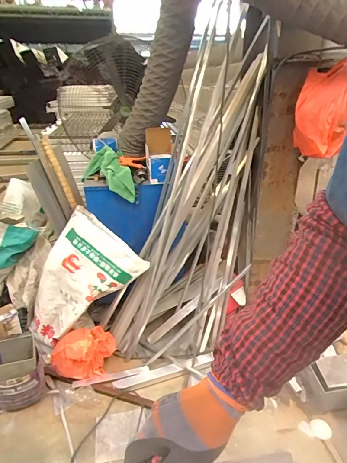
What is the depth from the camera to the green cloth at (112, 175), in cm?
162.4
